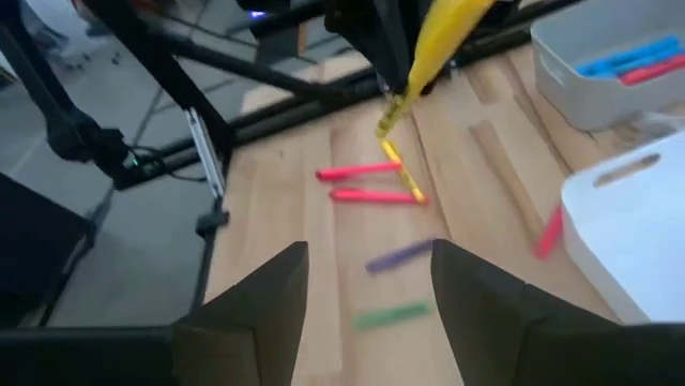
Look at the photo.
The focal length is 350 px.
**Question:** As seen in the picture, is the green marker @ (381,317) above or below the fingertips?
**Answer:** In the picture, the green marker @ (381,317) is below the fingertips.

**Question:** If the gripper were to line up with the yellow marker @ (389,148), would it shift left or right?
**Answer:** Hmm, right.

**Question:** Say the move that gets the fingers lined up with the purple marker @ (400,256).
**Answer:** Correction is 59 millimetres to the right and 149 millimetres down.

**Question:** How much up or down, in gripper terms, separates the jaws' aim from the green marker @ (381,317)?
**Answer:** Target offset 193 millimetres down.

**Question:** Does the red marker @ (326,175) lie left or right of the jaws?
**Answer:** My answer: left.

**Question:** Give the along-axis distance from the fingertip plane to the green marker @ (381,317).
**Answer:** 200 millimetres in the pointing direction.

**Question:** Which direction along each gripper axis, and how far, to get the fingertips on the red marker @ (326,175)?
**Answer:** Using the gripper's own axes, the move from the fingertips to the red marker @ (326,175) is 29 millimetres to the left, 96 millimetres down and 391 millimetres forward.

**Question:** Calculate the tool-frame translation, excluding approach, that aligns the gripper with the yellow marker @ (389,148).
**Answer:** The sideways and vertical offset from the gripper's axis to the yellow marker @ (389,148) is 60 millimetres to the right and 56 millimetres down.

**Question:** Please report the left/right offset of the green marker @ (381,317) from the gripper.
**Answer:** Should be 34 millimetres to the right.

